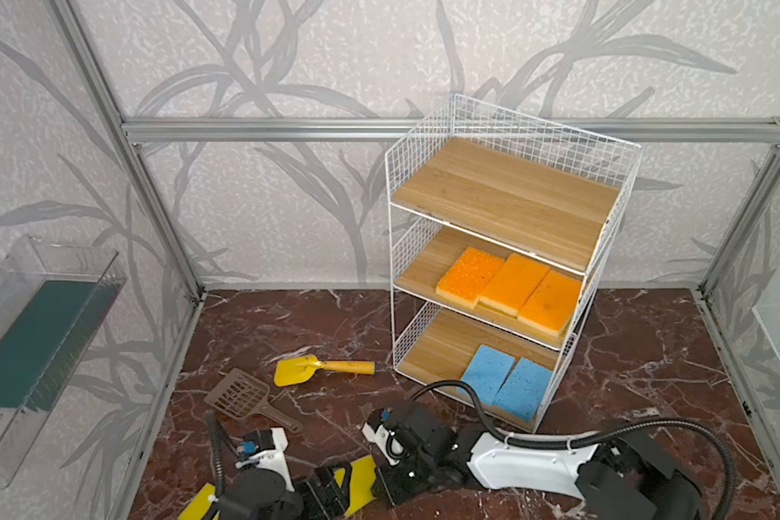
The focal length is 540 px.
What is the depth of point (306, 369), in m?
1.063
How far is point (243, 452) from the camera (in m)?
0.676
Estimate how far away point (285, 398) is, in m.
1.052
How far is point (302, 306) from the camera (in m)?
1.209
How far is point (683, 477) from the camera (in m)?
0.547
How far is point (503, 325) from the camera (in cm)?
84.4
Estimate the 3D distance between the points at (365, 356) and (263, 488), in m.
0.551
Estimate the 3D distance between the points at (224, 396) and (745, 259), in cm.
111.7
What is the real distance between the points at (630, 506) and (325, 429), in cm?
62.6
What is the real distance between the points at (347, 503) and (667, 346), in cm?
77.4
